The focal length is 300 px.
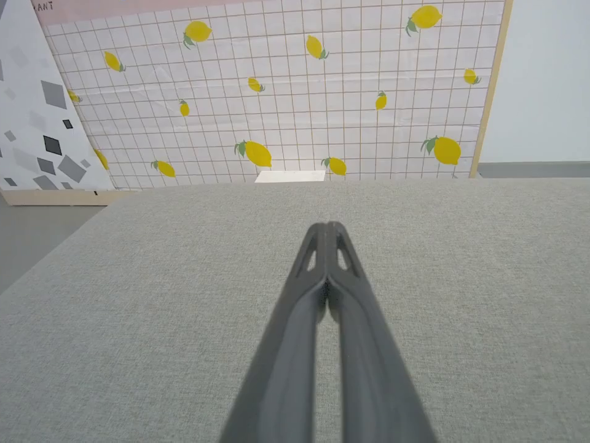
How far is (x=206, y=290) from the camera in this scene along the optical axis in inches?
11.60

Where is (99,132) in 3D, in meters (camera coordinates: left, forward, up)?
(0.675, 1.051, 0.307)

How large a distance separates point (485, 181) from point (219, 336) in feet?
1.365

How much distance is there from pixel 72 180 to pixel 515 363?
4.791ft

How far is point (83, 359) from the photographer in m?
0.249

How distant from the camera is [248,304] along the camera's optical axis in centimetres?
27.3

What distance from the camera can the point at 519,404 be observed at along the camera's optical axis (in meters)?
0.181

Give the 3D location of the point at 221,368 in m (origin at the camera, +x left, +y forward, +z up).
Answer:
(0.055, 0.228, -0.109)

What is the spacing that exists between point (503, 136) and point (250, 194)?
3.363 feet

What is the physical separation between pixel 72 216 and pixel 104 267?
3.630 feet

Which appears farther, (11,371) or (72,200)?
(72,200)

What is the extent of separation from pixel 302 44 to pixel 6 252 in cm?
123.7

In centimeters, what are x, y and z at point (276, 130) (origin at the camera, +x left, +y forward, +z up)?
(6.1, 94.5, 28.7)

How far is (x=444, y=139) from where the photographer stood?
0.877 meters

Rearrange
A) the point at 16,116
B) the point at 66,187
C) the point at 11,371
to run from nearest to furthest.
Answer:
the point at 11,371 → the point at 16,116 → the point at 66,187

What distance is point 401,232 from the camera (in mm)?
329

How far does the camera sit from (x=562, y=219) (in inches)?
12.52

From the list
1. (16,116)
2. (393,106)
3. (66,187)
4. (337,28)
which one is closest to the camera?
(337,28)

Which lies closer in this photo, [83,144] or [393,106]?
[393,106]

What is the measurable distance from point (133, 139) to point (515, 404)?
1179 millimetres

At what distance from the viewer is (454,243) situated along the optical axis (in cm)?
30.3

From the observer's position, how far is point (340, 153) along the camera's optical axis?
0.957 metres

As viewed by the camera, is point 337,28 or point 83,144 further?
point 83,144
